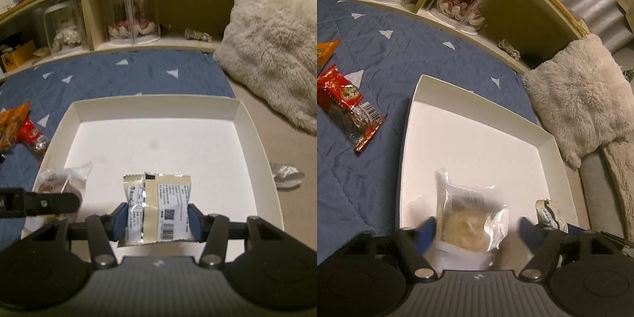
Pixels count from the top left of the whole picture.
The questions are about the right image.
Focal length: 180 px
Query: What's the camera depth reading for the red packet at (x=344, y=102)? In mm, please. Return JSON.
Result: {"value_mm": 169}
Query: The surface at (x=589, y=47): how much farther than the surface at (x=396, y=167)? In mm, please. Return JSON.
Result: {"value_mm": 208}
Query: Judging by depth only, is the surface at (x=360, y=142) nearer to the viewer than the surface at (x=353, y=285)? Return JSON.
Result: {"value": false}
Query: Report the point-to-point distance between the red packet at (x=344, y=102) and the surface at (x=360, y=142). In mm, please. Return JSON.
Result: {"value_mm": 56}
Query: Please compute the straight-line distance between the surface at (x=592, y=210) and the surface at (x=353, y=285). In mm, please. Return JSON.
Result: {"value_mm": 662}
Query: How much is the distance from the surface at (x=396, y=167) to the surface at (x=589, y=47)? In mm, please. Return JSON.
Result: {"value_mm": 628}
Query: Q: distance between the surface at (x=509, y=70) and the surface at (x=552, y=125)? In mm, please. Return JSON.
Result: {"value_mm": 223}
